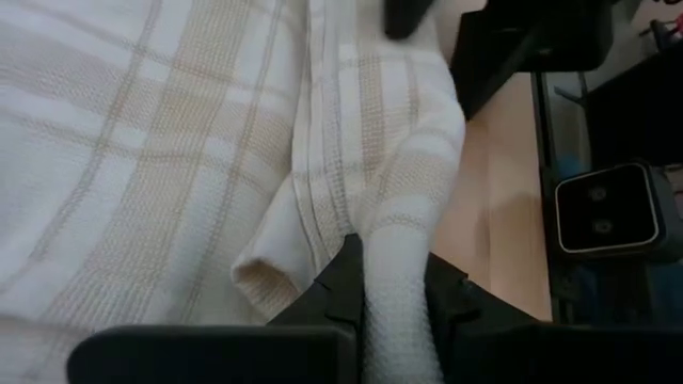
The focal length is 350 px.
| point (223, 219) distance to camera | 11.0 cm |
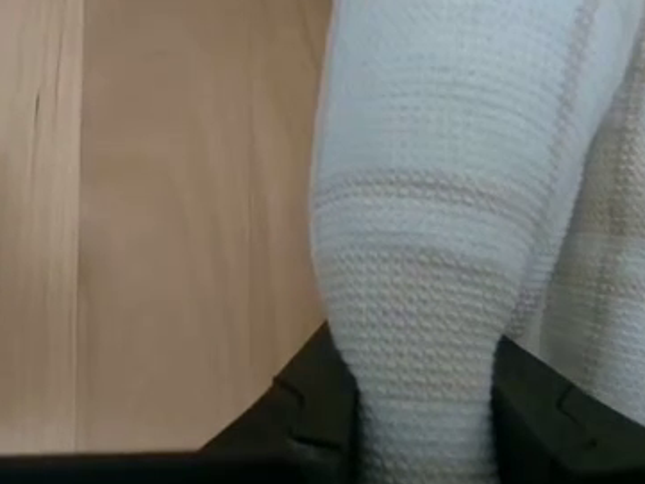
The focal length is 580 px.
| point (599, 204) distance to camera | 9.9 cm |
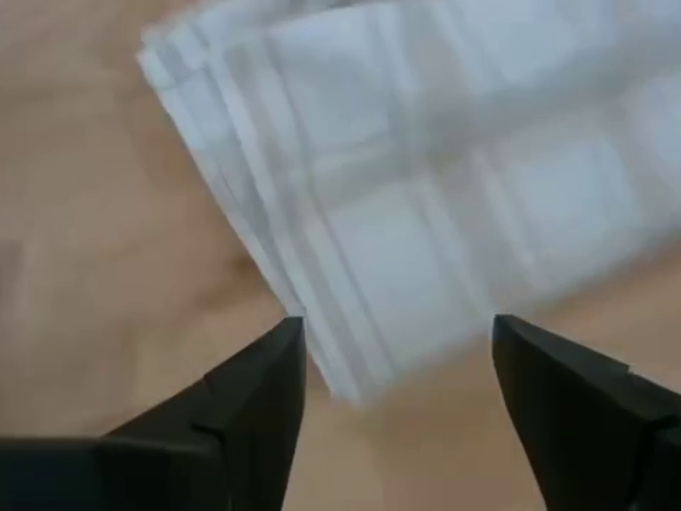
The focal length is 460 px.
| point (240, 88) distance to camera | 19.0 cm |
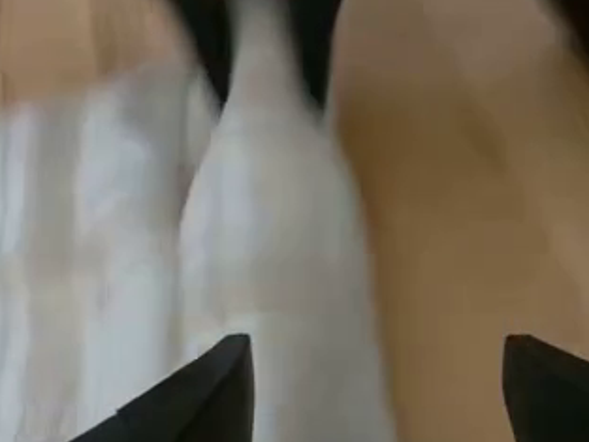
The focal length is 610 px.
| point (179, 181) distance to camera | 23.6 cm |
